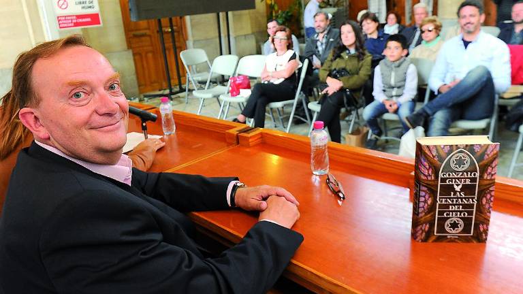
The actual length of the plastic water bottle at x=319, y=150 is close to 21 cm.
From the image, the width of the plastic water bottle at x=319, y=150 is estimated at 6 cm.
